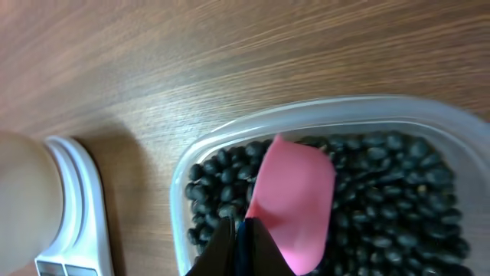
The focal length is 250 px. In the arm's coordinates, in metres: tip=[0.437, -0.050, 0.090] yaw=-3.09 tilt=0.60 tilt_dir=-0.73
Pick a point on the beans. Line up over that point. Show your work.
Beans: at (383, 192)
Going straight down, the gripper lands at: (302, 181)
Error right in the picture ~ 0.052 m
Error up in the picture ~ 0.003 m
Picture right, in the arm's axes = (cos(yaw), sin(yaw)) = (cos(-3.09), sin(-3.09)) = (-0.999, -0.052)
Picture up, in the arm's axes = (-sin(yaw), cos(yaw)) = (0.052, -0.999)
Move = error right * picture right + error up * picture up = 0.052 * (-0.999, -0.052) + 0.003 * (0.052, -0.999) = (-0.052, -0.006) m
New position = tip + move = (0.437, -0.050) + (-0.052, -0.006) = (0.385, -0.056) m
Distance to move = sqrt((-0.052)**2 + (-0.006)**2) = 0.052 m
Lined up before the move (within 0.02 m)? 0.052 >= 0.02, so no
